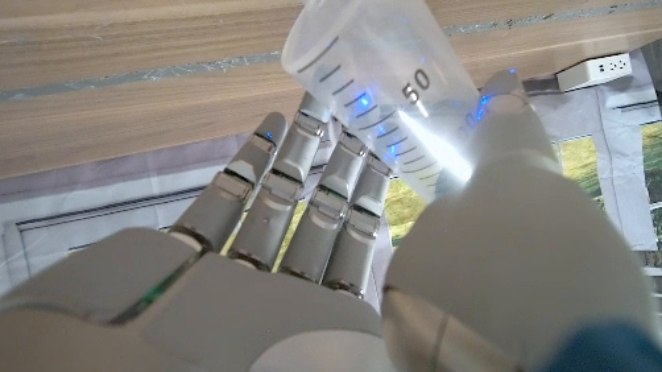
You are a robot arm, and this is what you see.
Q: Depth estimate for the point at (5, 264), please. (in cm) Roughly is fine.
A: 45 cm.
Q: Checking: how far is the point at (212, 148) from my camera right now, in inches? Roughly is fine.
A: 21 in.
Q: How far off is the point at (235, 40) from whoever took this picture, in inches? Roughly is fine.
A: 10 in.
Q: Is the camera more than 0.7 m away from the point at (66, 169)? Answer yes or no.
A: No.
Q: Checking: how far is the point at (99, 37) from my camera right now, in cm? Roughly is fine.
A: 22 cm.
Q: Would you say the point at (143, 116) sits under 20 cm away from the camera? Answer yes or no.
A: No.
